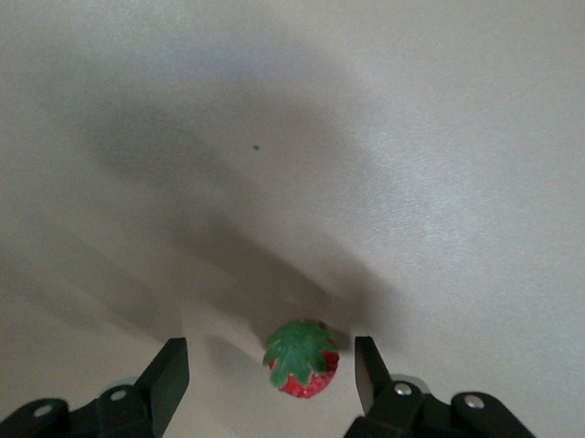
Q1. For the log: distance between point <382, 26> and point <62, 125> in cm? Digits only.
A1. 13.3

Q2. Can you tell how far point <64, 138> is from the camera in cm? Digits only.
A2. 14.5

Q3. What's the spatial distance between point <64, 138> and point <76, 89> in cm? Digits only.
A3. 2.0

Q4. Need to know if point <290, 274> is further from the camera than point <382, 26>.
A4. yep

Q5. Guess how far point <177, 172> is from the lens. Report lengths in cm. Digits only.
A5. 14.7

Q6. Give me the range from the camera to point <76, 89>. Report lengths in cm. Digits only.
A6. 14.1

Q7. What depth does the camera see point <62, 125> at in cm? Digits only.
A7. 14.4

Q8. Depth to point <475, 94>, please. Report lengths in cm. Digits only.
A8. 13.6

